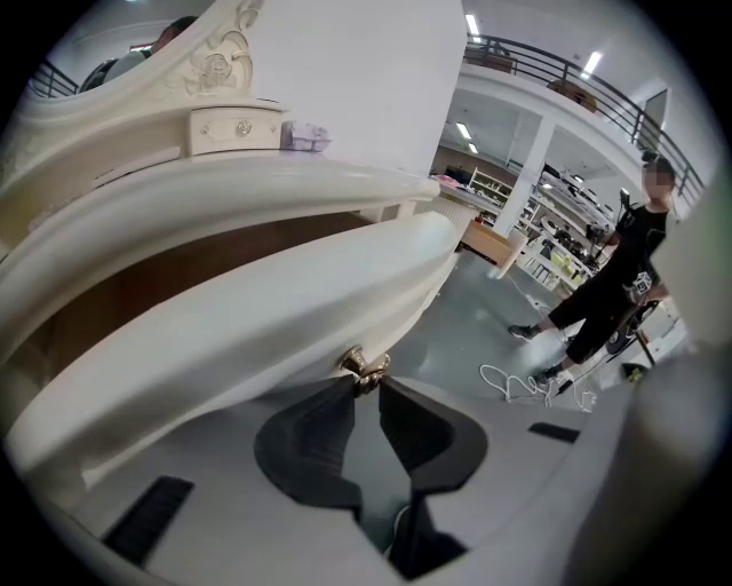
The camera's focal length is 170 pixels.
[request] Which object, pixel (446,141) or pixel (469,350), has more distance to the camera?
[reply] pixel (446,141)
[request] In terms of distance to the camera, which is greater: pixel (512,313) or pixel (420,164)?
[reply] pixel (512,313)
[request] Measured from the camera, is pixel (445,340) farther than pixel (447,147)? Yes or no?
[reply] no
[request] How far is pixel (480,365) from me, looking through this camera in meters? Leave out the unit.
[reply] 0.924
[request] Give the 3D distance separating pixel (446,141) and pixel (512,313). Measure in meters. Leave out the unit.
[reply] 7.113
